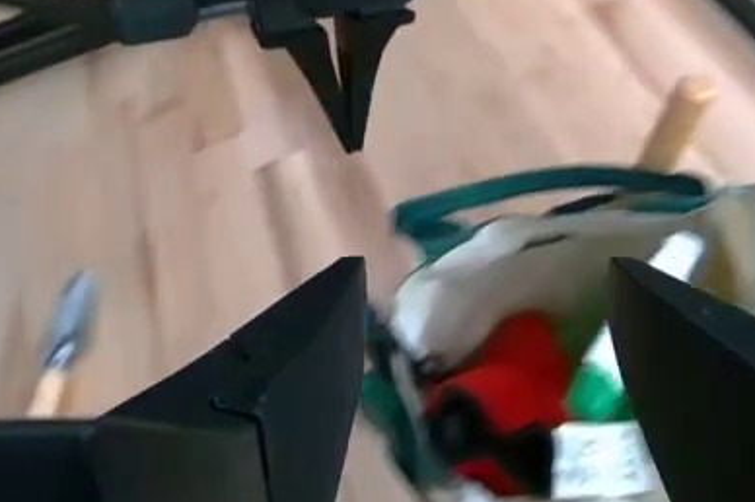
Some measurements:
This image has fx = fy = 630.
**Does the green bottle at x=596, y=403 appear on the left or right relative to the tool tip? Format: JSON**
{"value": "right"}

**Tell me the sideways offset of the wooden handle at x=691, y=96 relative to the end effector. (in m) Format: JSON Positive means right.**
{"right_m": 0.098}

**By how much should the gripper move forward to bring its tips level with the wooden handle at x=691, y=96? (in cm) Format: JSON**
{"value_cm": 16.9}

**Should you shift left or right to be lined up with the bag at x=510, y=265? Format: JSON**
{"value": "right"}

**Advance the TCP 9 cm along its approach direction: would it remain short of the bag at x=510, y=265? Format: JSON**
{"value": true}

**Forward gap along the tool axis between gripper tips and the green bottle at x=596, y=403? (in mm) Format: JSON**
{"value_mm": 78}

